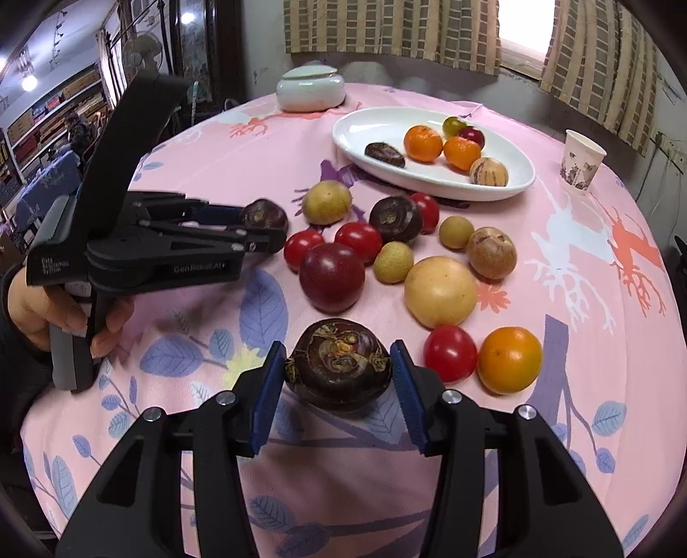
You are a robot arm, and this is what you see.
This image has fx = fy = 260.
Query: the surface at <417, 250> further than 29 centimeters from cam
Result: no
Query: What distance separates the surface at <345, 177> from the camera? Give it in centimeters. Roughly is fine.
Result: Maybe 26 centimeters.
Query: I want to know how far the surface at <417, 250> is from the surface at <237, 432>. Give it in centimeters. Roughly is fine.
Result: Just about 17 centimeters.
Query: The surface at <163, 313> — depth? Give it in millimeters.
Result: 164 millimeters or so.
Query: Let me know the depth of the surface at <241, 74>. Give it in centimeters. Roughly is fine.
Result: Approximately 108 centimeters.
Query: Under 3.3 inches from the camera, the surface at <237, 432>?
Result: yes
